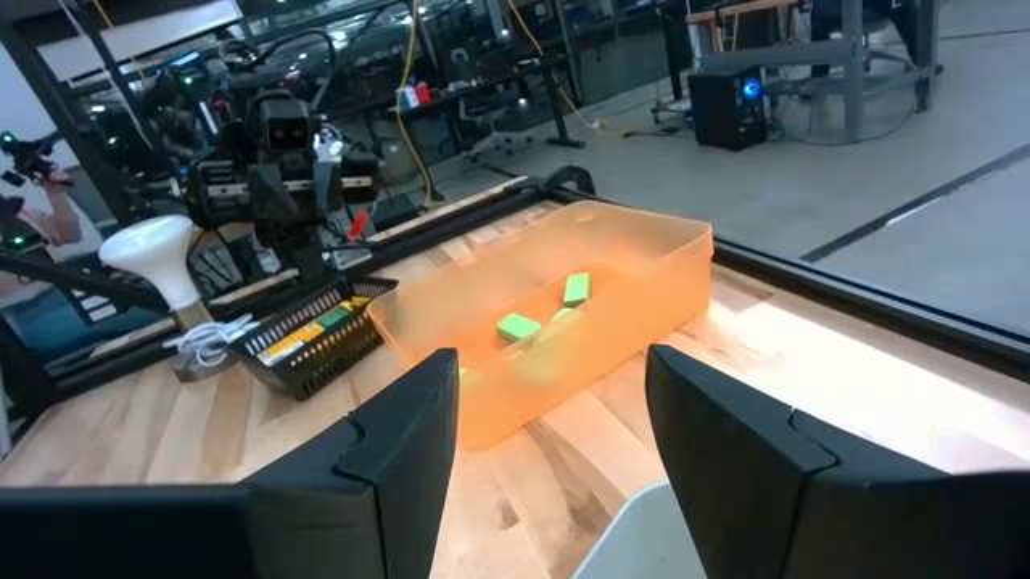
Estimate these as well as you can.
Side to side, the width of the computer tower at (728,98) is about 43 cm.
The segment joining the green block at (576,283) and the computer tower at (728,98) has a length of 324 cm.
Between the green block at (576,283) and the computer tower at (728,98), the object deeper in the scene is the computer tower.
